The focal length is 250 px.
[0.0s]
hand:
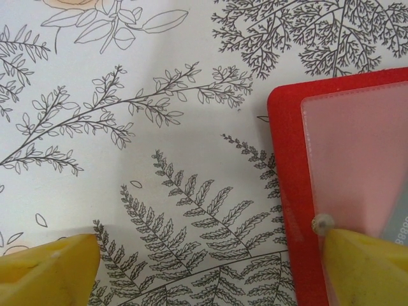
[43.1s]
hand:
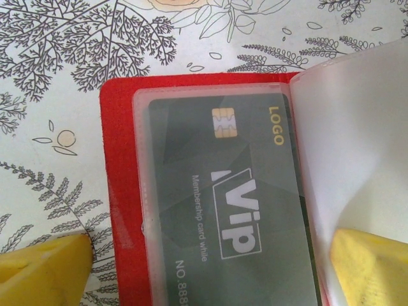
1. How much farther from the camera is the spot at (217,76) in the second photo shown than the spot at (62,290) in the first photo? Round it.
3cm
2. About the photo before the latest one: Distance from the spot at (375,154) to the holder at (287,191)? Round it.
4cm
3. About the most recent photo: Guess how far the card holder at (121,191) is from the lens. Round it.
10cm
